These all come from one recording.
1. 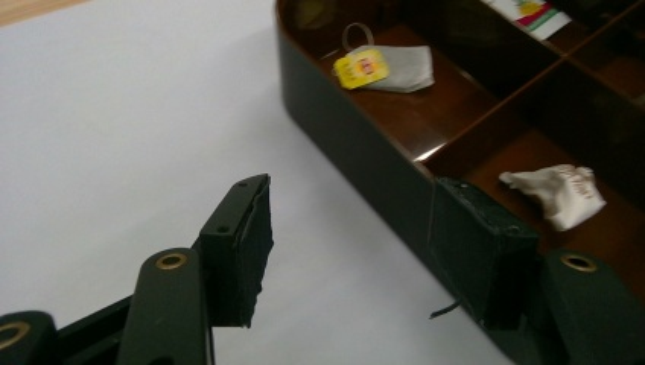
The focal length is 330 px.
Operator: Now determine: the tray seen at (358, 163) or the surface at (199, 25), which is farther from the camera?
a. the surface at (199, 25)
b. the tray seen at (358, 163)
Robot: a
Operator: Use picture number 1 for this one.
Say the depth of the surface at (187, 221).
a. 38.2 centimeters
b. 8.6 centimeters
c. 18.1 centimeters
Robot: c
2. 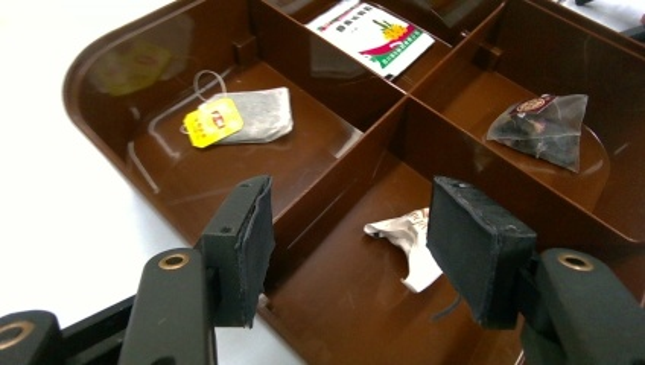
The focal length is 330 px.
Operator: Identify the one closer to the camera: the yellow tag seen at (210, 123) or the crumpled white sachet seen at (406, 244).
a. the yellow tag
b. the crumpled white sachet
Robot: b
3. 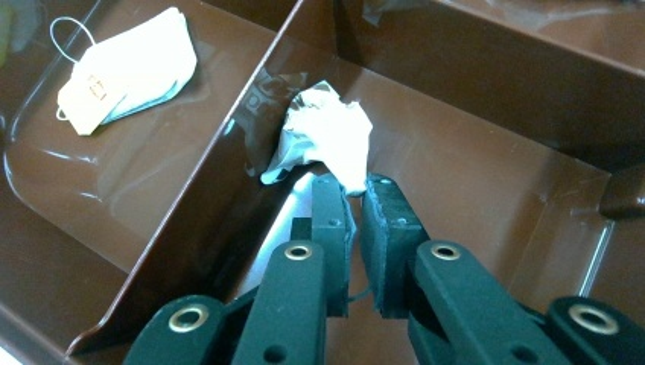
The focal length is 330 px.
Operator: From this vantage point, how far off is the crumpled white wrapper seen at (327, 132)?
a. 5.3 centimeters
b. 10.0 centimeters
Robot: b
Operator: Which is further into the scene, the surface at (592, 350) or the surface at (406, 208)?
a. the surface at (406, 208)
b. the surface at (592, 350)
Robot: a
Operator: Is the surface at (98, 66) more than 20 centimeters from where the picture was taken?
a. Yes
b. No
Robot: b
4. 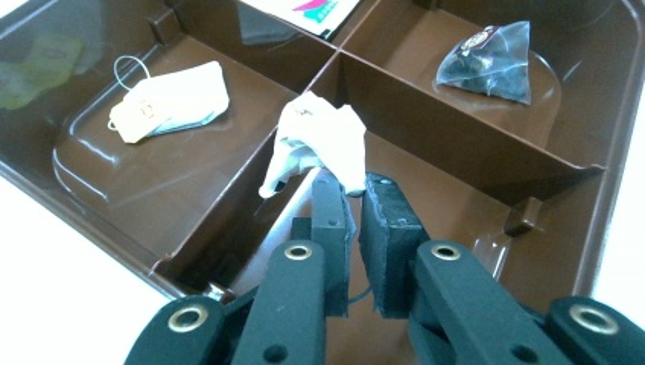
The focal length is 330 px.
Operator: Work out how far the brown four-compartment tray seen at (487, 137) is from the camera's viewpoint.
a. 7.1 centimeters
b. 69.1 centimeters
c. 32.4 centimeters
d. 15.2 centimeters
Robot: d
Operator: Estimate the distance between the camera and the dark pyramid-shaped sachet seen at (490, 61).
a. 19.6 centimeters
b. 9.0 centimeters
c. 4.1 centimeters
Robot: a
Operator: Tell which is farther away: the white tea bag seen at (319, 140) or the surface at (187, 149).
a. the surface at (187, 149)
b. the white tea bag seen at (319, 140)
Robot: a
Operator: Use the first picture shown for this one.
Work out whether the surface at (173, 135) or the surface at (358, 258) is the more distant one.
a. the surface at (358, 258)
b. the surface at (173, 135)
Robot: b
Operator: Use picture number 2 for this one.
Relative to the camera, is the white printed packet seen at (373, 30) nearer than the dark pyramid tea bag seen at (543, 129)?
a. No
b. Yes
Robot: a
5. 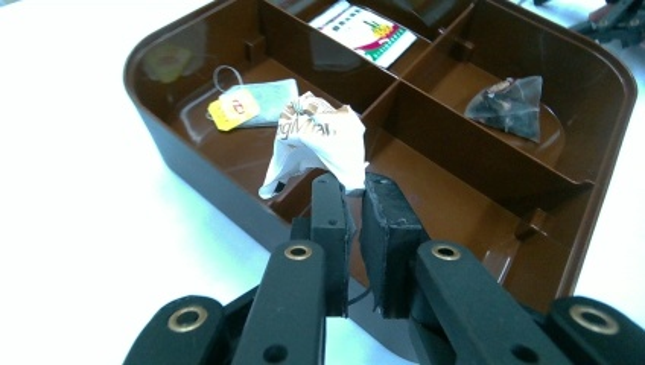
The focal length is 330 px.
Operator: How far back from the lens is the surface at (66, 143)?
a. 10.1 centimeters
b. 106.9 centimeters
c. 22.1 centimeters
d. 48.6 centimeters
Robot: c
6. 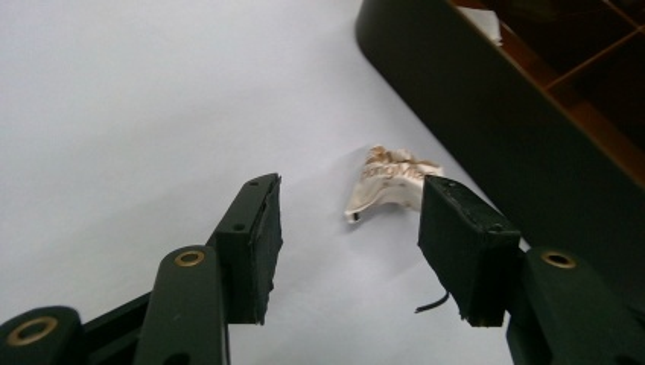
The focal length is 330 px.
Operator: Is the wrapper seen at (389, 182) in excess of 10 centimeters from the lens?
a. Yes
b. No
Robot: a
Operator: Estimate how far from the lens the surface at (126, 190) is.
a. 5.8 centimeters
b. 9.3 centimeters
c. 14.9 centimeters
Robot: c
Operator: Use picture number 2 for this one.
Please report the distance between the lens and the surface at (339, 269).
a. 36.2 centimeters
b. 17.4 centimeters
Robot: b
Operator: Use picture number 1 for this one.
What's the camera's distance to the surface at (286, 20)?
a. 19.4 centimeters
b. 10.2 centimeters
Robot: a
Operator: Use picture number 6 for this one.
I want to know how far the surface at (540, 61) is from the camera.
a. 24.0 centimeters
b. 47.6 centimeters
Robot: a
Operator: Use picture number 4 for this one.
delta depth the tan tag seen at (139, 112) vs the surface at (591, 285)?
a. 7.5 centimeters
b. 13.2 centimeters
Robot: a
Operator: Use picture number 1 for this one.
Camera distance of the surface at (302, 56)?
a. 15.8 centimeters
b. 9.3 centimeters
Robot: a
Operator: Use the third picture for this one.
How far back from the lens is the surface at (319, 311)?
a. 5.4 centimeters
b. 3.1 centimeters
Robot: a
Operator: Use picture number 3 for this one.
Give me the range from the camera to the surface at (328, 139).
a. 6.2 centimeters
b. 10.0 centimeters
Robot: b
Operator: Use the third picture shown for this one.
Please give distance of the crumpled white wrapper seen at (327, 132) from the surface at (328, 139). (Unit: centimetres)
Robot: 0.2 centimeters
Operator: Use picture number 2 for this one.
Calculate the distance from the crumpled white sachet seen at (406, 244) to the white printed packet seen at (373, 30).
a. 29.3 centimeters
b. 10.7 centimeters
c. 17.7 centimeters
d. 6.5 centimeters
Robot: c
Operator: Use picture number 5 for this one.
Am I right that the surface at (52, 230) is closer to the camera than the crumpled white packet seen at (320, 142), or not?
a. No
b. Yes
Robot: a
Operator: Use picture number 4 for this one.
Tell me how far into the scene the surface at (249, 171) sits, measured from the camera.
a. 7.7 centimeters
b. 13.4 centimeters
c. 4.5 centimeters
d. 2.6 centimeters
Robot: b
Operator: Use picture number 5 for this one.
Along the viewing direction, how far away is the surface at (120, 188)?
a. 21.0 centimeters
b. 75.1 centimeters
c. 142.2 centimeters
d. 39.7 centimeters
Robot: a
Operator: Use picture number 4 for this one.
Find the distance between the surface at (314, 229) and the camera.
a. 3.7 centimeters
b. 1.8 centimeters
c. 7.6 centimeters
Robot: c
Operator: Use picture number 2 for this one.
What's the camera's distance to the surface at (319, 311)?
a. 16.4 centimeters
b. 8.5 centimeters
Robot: a
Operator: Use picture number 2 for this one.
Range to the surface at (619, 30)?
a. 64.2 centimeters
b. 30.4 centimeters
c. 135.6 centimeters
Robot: b
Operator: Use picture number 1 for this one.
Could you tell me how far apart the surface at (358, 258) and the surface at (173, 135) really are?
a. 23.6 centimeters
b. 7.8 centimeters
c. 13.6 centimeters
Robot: c
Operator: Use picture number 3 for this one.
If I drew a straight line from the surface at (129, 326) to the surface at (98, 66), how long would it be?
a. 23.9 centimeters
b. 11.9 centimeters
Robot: b
